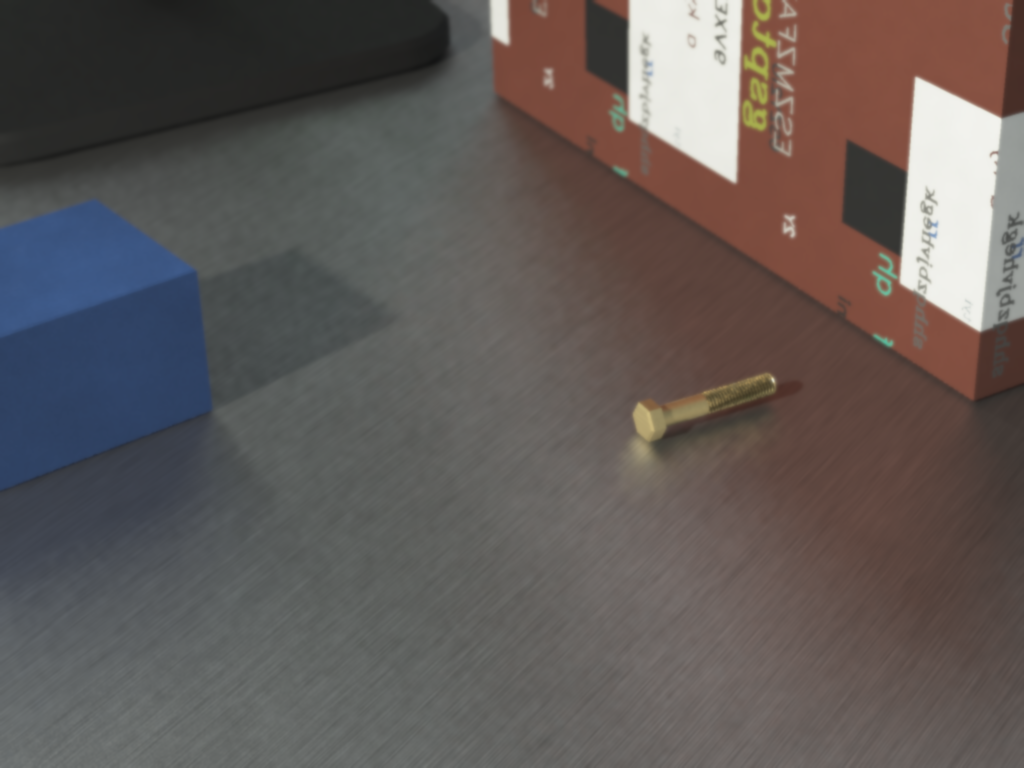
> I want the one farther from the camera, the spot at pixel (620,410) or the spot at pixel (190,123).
The spot at pixel (190,123), I'd say.
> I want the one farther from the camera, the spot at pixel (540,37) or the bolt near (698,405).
The spot at pixel (540,37), I'd say.
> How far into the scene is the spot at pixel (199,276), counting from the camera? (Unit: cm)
Around 53.7 cm.
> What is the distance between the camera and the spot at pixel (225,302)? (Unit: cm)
It's roughly 52.5 cm from the lens.
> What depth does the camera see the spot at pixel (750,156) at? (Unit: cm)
Roughly 52.4 cm from the viewpoint.
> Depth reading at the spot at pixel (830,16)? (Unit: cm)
The camera is 48.0 cm from the spot at pixel (830,16).
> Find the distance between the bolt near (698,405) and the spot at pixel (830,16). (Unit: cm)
9.4 cm
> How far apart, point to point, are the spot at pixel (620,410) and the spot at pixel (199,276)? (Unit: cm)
Looks like 12.4 cm.
